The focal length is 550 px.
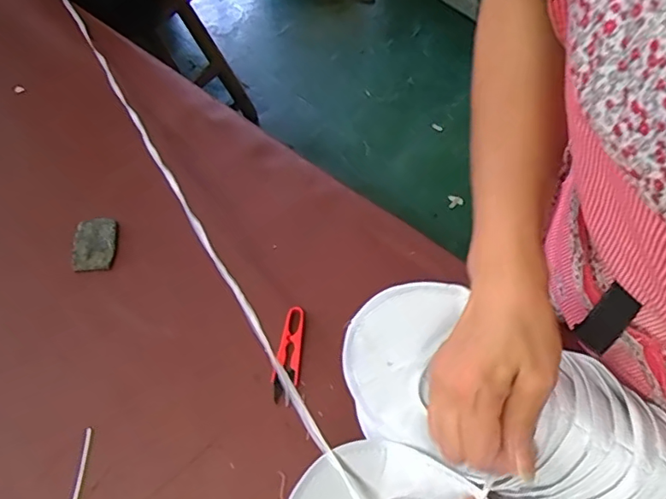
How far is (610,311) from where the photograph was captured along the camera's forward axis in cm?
38.7

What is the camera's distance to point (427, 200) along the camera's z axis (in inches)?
61.24

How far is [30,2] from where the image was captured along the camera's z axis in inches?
30.50

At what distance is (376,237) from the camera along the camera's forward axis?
2.105 ft

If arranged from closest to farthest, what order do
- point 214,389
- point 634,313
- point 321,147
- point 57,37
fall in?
1. point 634,313
2. point 214,389
3. point 57,37
4. point 321,147

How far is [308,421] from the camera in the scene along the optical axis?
0.43 meters

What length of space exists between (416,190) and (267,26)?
33.10 inches

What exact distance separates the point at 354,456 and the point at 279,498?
0.459 feet

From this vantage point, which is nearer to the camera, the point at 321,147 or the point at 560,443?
the point at 560,443

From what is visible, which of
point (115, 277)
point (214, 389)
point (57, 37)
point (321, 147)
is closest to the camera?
point (214, 389)

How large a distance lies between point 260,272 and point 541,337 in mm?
341

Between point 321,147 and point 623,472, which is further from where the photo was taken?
point 321,147

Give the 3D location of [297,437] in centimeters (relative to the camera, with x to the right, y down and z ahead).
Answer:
(-3.4, 18.5, 53.8)

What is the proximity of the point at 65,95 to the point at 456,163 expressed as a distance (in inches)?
44.06

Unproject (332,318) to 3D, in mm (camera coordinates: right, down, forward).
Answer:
(-1, 76, 604)

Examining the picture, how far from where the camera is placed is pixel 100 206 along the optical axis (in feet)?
2.23

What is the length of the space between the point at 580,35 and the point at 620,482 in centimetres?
31.3

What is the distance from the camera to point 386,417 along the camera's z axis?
0.44 metres

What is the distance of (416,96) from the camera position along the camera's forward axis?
1.76 meters

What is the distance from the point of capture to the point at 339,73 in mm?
1804

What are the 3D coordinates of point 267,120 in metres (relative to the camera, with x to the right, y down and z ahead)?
(-0.207, -0.404, 1.724)

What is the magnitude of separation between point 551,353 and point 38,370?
1.678 ft
